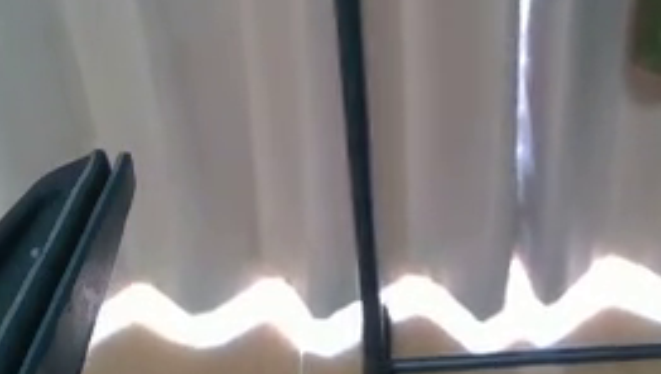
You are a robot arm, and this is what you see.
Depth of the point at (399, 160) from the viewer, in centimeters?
roughly 105.4 centimeters
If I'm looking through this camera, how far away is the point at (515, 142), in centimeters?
roughly 96.7 centimeters
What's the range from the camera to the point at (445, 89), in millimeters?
roughly 957 millimeters
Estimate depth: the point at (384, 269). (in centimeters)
roughly 113.8 centimeters
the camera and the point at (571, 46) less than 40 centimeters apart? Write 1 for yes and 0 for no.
0
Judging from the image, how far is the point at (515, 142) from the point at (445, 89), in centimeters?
roughly 10.4 centimeters
